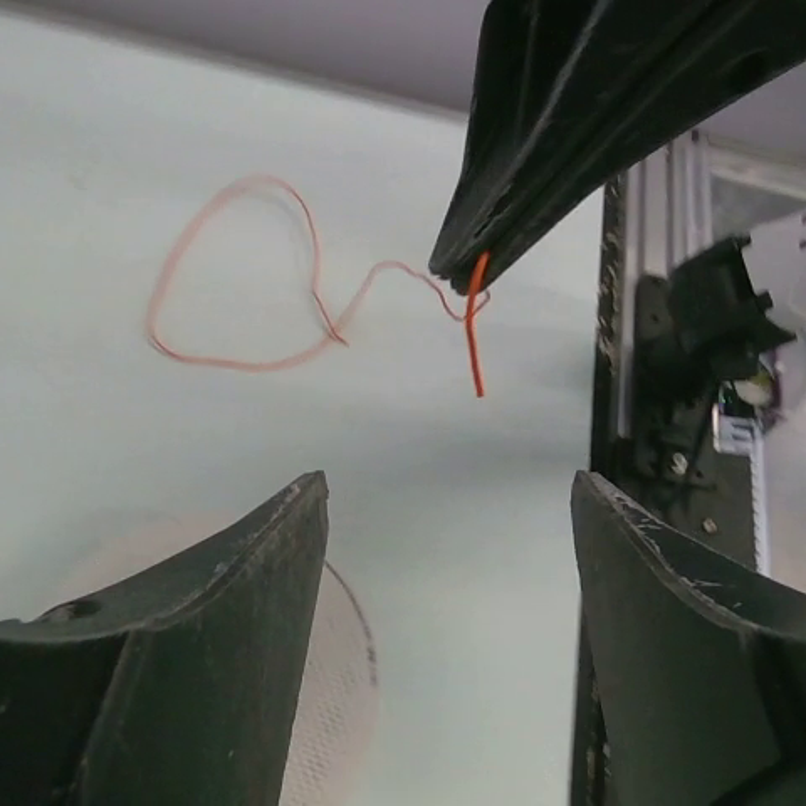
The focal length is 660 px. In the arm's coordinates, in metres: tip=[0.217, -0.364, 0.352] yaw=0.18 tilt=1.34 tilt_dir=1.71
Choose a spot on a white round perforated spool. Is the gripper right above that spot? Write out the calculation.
White round perforated spool: at (340, 684)
Spot straight below the gripper: (381, 651)
Offset right in the image ≈ -0.026 m
Offset up in the image ≈ -0.026 m
Image right, in the arm's axes = (cos(yaw), sin(yaw)) = (cos(0.18), sin(0.18)) = (0.984, 0.179)
Image up, in the arm's axes = (-sin(yaw), cos(yaw)) = (-0.179, 0.984)
Move = offset right * image right + offset up * image up = -0.026 * (0.984, 0.179) + (-0.026) * (-0.179, 0.984) = (-0.021, -0.030) m
New position = tip + move = (0.217, -0.364) + (-0.021, -0.030) = (0.196, -0.394) m
Distance to move = sqrt((-0.021)^2 + (-0.030)^2) = 0.037 m
Lined up (within 0.02 m)? 0.037 >= 0.02, so no
